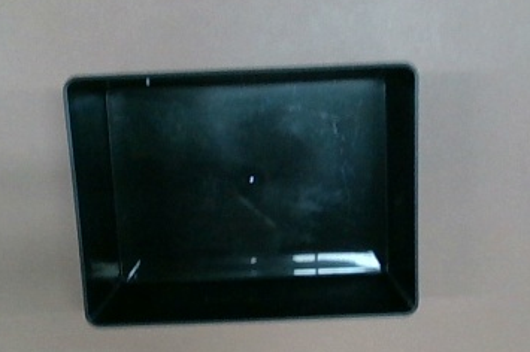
Question: how wide is the box near (93, 200), more than 0.2 meters? Answer yes or no.
Answer: Yes.

Question: What's the distance to the box near (93, 200) from the camera position? Report lengths in metres.
Answer: Around 0.571 meters.

